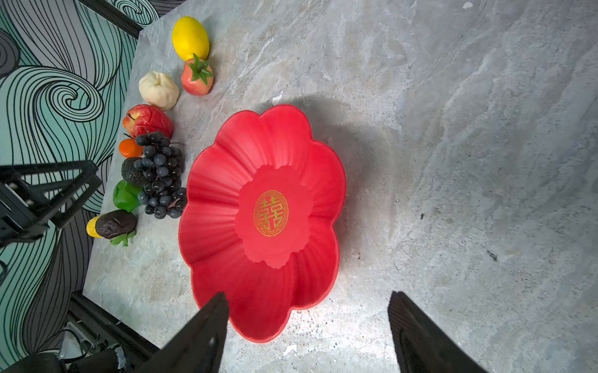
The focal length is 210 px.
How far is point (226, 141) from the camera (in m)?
0.307
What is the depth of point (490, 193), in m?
0.191
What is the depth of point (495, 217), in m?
0.187
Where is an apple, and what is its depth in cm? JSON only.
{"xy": [146, 119], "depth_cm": 40.7}
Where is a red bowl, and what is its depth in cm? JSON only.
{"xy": [266, 184], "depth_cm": 30.4}
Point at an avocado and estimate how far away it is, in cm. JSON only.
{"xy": [131, 174], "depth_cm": 40.6}
